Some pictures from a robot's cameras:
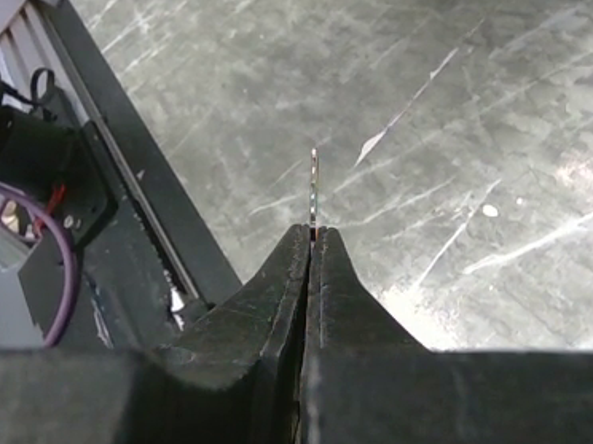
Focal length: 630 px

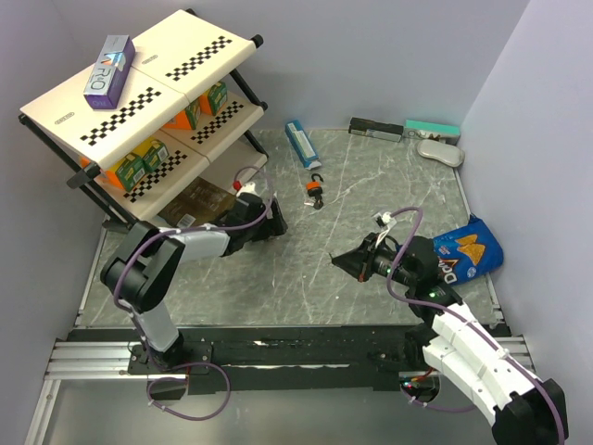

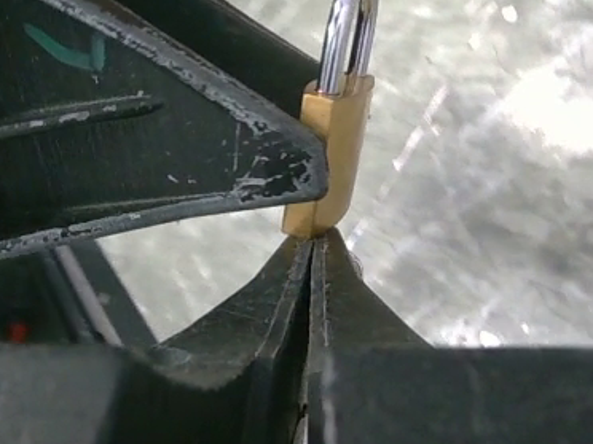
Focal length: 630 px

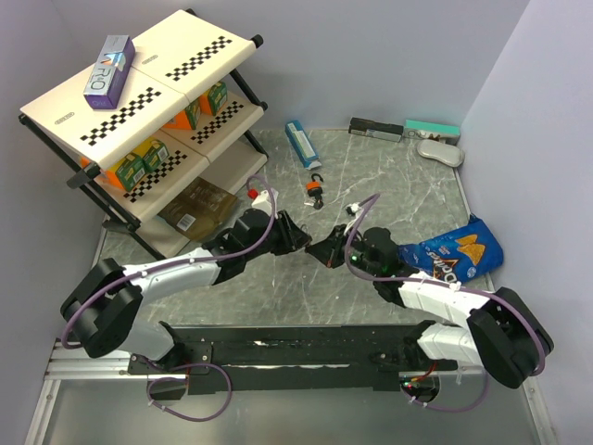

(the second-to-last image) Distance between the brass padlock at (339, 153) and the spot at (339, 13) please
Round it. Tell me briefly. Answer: 3 centimetres or so.
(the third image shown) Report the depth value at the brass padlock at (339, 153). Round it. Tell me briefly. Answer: About 13 centimetres from the camera.
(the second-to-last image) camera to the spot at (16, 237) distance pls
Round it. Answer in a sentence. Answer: I'd estimate 13 centimetres.
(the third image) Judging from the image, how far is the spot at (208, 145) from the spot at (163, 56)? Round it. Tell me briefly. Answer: About 2 centimetres, straight-line.
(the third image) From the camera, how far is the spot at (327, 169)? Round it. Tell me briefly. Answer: Roughly 12 centimetres from the viewpoint.
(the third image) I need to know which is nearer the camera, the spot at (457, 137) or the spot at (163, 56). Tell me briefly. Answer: The spot at (163, 56), I think.
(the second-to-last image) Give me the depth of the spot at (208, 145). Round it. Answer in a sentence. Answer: It's roughly 12 centimetres from the lens.
